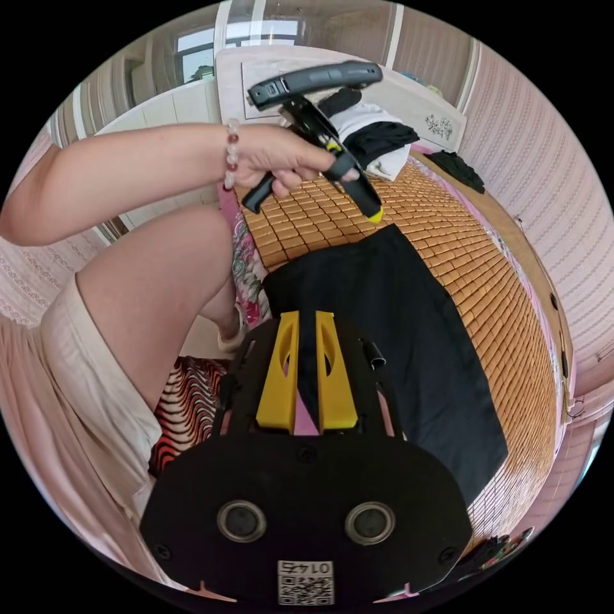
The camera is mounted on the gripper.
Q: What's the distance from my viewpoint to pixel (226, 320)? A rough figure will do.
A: roughly 24 in
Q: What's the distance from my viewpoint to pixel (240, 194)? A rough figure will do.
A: roughly 16 in
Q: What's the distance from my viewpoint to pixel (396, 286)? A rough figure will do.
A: roughly 12 in
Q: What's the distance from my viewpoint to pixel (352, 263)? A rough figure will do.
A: roughly 12 in
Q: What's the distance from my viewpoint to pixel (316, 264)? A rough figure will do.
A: roughly 12 in
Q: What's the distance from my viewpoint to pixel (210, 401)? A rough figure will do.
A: roughly 12 in
